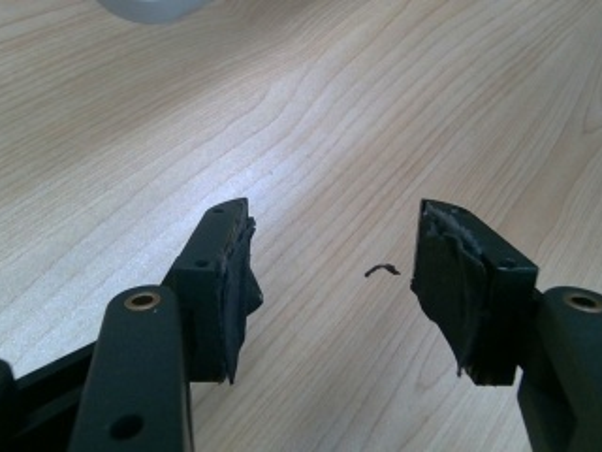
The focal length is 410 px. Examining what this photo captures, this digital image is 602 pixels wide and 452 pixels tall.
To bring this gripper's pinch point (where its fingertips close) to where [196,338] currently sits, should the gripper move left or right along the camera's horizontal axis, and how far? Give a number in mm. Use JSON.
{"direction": "left", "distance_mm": 27}

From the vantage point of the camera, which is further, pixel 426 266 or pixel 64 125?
pixel 64 125

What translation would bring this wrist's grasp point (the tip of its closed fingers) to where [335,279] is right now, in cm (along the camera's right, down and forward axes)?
(0.6, 1.3, 4.6)

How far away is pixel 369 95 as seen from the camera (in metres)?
0.200

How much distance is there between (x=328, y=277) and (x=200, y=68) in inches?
4.16

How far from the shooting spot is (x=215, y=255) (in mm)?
78

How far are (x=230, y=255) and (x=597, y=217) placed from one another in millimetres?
217

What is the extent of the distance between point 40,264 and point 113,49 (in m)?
0.094

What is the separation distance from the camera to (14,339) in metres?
0.122

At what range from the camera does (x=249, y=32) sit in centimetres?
19.2

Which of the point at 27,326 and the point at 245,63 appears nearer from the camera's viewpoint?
the point at 27,326

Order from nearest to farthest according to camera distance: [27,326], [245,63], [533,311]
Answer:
[533,311] < [27,326] < [245,63]

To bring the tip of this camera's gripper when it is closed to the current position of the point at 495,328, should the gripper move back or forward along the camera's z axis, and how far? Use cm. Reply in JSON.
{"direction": "back", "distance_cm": 3.7}

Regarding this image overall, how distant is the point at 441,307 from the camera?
0.092 metres

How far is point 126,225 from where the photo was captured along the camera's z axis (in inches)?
5.68

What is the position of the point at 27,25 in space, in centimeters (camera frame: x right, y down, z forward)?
(-11.0, -8.0, 16.1)

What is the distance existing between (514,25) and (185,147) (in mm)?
223

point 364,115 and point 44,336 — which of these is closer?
point 44,336

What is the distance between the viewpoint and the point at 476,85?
0.225m

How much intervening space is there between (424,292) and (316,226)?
0.237ft

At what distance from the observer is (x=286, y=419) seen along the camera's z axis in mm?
137

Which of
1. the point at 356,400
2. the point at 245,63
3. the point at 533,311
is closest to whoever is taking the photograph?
the point at 533,311

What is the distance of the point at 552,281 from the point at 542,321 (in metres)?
0.144

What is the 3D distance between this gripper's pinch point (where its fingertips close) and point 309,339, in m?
0.049

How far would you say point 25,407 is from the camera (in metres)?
0.060

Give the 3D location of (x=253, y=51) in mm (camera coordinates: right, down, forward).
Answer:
(-22, -81, 189)

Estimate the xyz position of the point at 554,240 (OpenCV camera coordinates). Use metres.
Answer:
(0.124, 0.007, 0.201)
